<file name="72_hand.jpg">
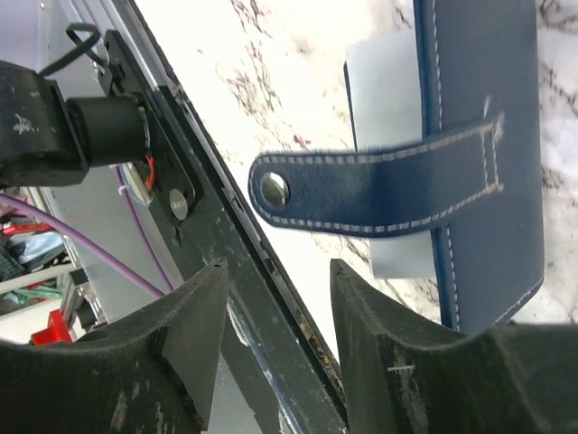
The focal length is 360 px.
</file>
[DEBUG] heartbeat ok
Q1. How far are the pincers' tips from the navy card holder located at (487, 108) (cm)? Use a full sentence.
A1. The gap between the jaw tips and the navy card holder located at (487, 108) is about 9.4 centimetres.

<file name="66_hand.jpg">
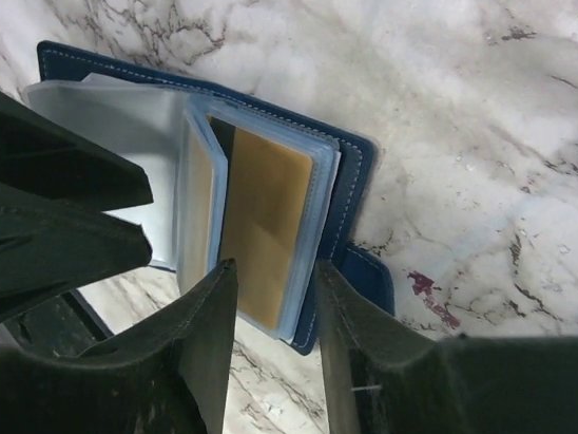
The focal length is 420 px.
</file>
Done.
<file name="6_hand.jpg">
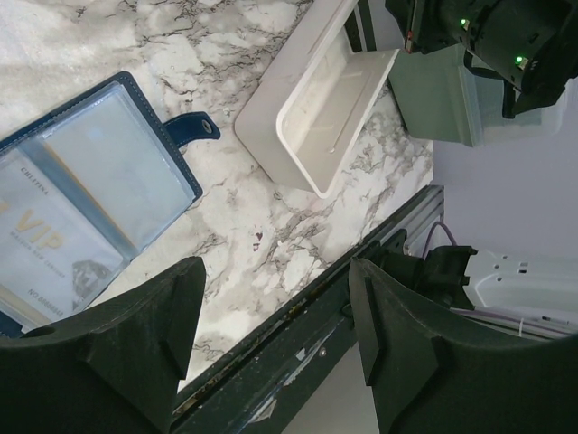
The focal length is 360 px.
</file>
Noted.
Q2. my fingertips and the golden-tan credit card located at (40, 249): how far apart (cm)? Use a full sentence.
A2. Measured at the fingertips, my distance to the golden-tan credit card located at (40, 249) is 14.4 centimetres.

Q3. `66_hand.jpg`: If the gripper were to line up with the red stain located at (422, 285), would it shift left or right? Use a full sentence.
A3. The side of the gripper that the red stain located at (422, 285) is on is the right.

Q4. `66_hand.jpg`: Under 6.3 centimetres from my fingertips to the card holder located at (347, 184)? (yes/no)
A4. Yes

